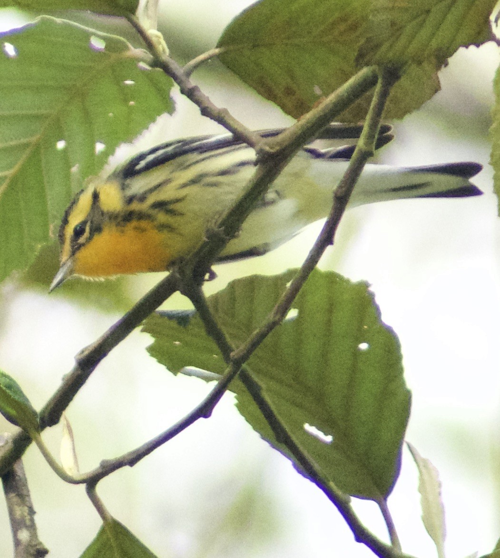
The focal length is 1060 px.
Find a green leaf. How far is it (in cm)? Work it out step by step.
Position in the image: (310, 373)
Edge pixels: (210, 297), (400, 442)
Size in the image = √((400 - 210)² + (442 - 297)²) = 239 px
Actual size ≈ 6.4 cm
Depth = focal length · actual size / size in the image = 1060 · 6.4 / 239 = 28.4 cm
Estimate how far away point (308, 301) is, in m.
0.284
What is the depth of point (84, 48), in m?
0.277
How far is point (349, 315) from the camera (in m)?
0.282
